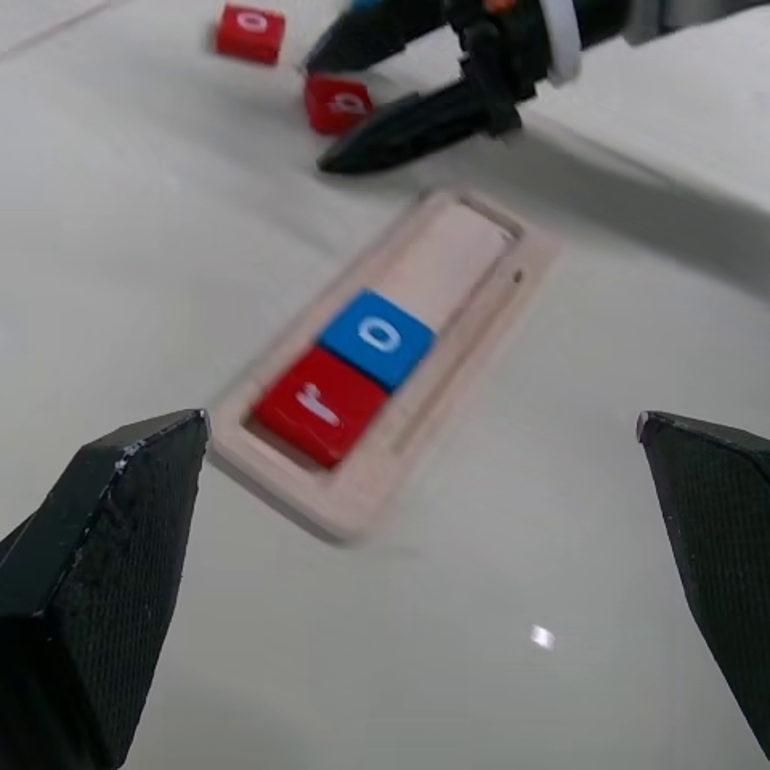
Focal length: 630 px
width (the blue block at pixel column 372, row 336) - 3.0 cm
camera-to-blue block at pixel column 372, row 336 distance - 20.9 cm
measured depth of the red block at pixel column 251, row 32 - 28.2 cm
